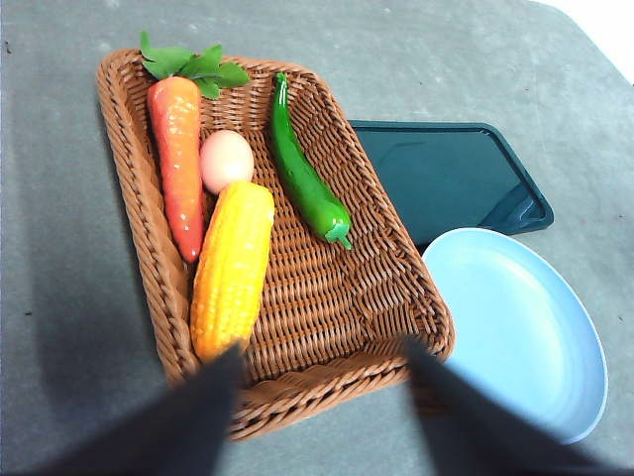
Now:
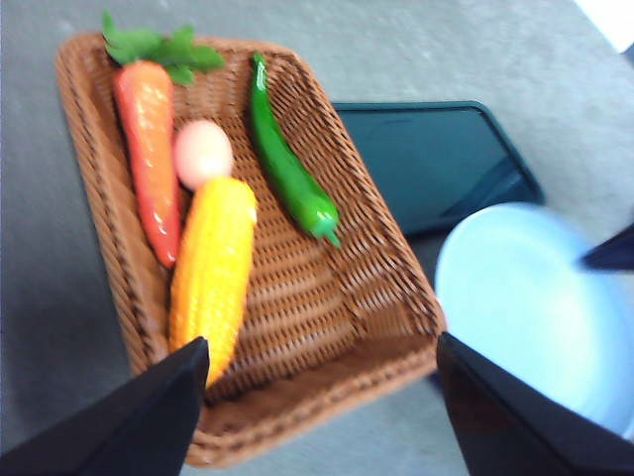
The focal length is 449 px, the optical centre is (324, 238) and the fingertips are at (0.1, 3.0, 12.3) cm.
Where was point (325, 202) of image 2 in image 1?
[338, 209]
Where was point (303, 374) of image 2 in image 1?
[314, 367]
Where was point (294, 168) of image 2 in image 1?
[310, 177]
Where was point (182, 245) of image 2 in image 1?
[205, 241]
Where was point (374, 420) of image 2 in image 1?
[382, 418]
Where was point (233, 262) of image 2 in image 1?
[252, 256]
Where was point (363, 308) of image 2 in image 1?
[372, 309]
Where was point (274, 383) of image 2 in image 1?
[287, 374]
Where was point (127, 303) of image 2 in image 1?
[155, 287]
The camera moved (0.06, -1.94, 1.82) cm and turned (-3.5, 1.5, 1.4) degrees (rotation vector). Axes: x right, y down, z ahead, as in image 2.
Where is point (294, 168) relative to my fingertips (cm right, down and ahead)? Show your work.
In image 1: (310, 177)
Lens distortion: small
Corrected for the turn = (310, 177) rotated by (3.5, -1.5, -1.4) degrees = (296, 149)
Parallax in y = 149 - 168 = -19 px
Pixels from centre = 149 - 238 = -89 px
Depth = (focal length · move down - pixels from centre · move ahead) / parallax = (449 · (-1.94) - (-89) · 1.82) / (-19) = (-871.06 - (-161.98)) / (-19) = -709.08 / (-19) = 37.3 cm
Right of the camera = (x - centre x) · depth / focal length = (294 - 324) · 37.3 / 449 = -2.5 cm
Down from the camera = (y - centre y) · depth / focal length = (168 - 238) · 37.3 / 449 = -5.8 cm
From the fingertips = (right, down, depth) - fingertips = (-2.5, -5.8, 37.3) - (0.1, 3.0, 12.3) = (-2.6, -8.8, 25.0) cm
Would closing now pinch that exact spot? no
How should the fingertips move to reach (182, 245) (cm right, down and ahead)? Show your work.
In image 1: (205, 241)
Lens distortion: small
Corrected for the turn = (205, 241) rotated by (3.5, -1.5, -1.4) degrees = (192, 217)
Parallax in y = 217 - 245 = -28 px
Pixels from centre = 217 - 238 = -21 px
Depth = (focal length · move down - pixels from centre · move ahead) / parallax = (449 · (-1.94) - (-21) · 1.82) / (-28) = (-871.06 - (-38.22)) / (-28) = -832.84 / (-28) = 29.7 cm
Right of the camera = (x - centre x) · depth / focal length = (182 - 324) · 29.7 / 449 = -9.4 cm
Down from the camera = (y - centre y) · depth / focal length = (245 - 238) · 29.7 / 449 = 0.5 cm
From the fingertips = (right, down, depth) - fingertips = (-9.4, 0.5, 29.7) - (0.1, 3.0, 12.3) = (-9.5, -2.5, 17.4) cm
Would closing now pinch that exact spot? no
